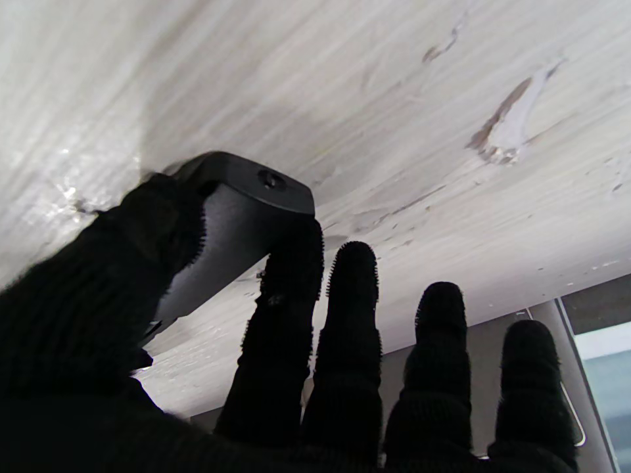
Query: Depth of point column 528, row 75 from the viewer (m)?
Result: Maybe 0.095 m.
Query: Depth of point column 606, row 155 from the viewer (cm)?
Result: Roughly 14.0 cm.
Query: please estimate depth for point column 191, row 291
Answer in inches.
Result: Roughly 5.7 in from the viewpoint.
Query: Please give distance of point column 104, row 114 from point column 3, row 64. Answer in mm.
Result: Close to 18 mm.
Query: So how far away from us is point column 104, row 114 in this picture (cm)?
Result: I'd say 8.0 cm.
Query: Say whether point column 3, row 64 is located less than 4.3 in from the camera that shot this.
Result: Yes.
